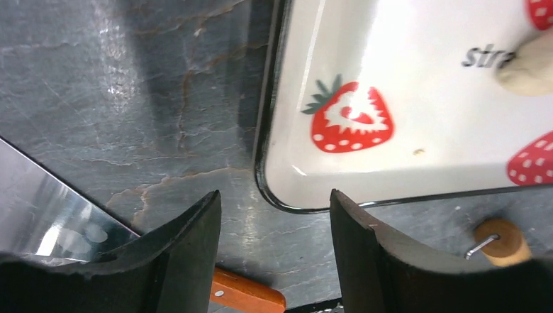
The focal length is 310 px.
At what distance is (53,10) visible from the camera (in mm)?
114

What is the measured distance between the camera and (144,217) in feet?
0.61

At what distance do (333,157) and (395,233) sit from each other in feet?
0.34

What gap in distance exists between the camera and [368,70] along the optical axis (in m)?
0.17

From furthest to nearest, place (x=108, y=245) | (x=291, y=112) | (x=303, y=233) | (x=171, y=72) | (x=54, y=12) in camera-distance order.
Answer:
(x=303, y=233) → (x=108, y=245) → (x=291, y=112) → (x=171, y=72) → (x=54, y=12)

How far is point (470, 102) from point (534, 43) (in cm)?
4.5

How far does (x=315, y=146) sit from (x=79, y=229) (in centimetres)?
14.6

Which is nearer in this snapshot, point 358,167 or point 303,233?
point 358,167

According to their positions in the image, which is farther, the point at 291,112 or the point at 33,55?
the point at 291,112

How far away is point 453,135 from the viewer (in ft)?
0.71

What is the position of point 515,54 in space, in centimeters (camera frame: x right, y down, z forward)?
(14.8, -6.3, 18.7)

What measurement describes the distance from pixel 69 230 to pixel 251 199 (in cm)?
10.6

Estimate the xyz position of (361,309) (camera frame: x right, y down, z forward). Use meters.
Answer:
(0.026, 0.047, 0.093)

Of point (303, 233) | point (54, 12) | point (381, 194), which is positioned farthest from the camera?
point (303, 233)

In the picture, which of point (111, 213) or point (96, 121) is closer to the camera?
point (96, 121)

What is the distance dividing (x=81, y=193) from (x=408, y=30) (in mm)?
192

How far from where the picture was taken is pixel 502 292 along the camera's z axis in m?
0.04

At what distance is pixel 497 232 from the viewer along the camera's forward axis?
0.30m

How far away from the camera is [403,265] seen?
0.06 m

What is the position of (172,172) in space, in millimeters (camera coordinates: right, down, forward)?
(-58, 9, 172)

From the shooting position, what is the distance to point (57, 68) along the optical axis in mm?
126

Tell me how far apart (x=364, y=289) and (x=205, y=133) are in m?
0.11

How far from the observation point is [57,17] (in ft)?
0.38
